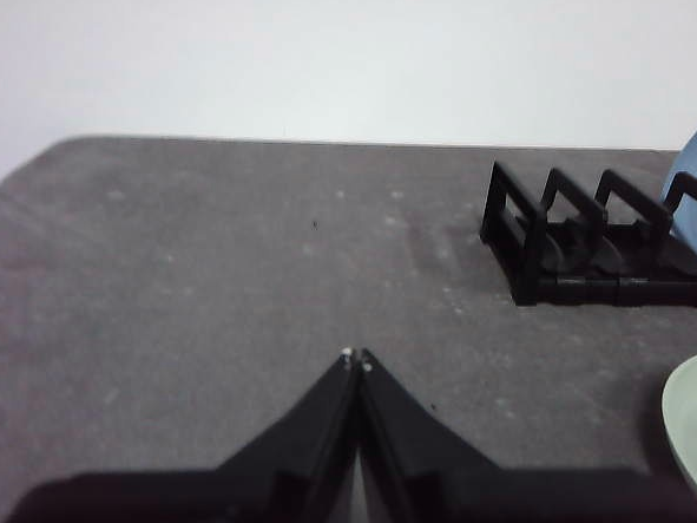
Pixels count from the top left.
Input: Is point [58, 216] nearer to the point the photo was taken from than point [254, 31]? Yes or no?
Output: Yes
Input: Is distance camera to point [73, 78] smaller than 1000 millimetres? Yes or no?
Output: Yes
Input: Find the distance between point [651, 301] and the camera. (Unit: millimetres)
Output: 425 millimetres
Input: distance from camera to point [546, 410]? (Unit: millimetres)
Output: 320 millimetres
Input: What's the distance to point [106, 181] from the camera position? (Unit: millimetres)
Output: 606 millimetres
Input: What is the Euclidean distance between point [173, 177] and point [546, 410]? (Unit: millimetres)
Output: 480 millimetres
